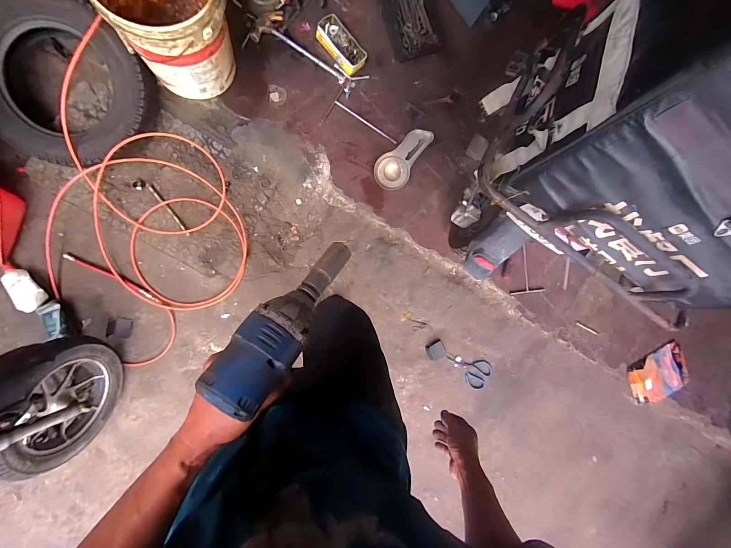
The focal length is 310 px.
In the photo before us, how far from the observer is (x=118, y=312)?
1.112m

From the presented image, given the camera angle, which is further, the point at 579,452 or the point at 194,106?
the point at 579,452

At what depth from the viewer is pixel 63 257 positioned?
110.5 centimetres

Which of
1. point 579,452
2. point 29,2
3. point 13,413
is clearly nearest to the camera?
point 13,413

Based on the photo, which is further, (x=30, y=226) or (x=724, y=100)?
(x=30, y=226)

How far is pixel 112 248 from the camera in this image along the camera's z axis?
1127 millimetres

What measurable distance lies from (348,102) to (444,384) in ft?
3.963

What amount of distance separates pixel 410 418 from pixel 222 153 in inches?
50.93

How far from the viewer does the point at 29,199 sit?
3.562 ft

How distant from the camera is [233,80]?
3.633ft

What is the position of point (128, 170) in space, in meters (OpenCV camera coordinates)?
(-0.830, -0.361, 1.090)

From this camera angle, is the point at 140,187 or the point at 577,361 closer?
the point at 140,187

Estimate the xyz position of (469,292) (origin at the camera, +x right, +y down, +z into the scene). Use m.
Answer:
(0.420, 0.077, 1.264)

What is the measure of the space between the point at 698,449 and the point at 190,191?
242.7cm

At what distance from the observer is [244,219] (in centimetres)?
120.1

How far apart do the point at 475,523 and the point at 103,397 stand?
1246mm

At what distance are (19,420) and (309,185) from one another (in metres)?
1.050

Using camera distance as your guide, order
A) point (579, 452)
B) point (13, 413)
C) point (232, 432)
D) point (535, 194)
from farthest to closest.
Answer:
point (579, 452) → point (13, 413) → point (535, 194) → point (232, 432)

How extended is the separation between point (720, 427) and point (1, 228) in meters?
2.922

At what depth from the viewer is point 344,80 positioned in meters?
1.189

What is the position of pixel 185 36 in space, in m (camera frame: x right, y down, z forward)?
(-0.467, -0.616, 0.808)

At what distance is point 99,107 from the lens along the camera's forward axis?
1.130m

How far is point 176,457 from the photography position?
0.963ft
